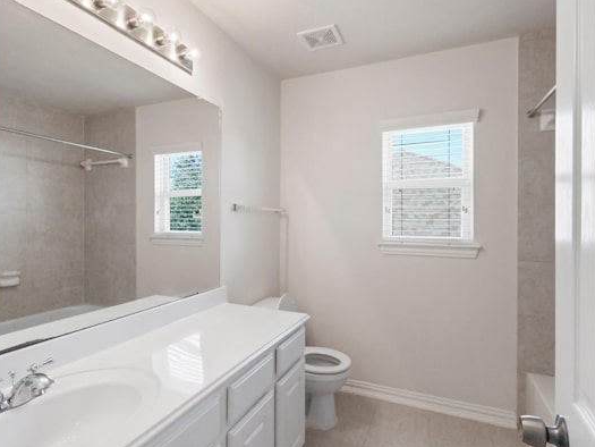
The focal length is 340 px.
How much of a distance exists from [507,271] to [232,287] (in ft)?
5.96

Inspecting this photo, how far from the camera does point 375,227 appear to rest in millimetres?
2654

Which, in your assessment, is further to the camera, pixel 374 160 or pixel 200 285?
pixel 374 160

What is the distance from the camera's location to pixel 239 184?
2328 mm

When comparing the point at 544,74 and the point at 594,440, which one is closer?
the point at 594,440

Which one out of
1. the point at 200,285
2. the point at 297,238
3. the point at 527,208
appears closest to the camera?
the point at 200,285

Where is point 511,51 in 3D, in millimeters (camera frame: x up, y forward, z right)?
(1120, 2315, 1389)

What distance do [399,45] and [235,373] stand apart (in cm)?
230

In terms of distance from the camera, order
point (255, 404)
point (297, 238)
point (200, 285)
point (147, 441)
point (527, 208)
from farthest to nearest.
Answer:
point (297, 238) → point (527, 208) → point (200, 285) → point (255, 404) → point (147, 441)

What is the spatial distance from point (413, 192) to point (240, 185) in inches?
50.0

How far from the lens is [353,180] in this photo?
272 centimetres

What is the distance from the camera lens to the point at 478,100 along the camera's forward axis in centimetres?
239

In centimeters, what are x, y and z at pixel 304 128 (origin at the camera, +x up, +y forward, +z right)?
(78, 285, 5)

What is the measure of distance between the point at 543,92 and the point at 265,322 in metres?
2.23

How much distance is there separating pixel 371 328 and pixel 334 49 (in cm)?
205

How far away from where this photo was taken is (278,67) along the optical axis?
2671 millimetres

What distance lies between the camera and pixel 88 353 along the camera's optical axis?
1265mm

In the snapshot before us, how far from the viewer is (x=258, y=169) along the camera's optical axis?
2.58 metres

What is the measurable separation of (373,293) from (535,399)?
43.5 inches

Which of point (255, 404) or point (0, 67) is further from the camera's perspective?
point (255, 404)

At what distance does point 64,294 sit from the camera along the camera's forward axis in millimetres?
1254

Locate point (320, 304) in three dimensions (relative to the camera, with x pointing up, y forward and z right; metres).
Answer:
(-0.66, 2.82, 0.18)

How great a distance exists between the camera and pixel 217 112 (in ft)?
6.73
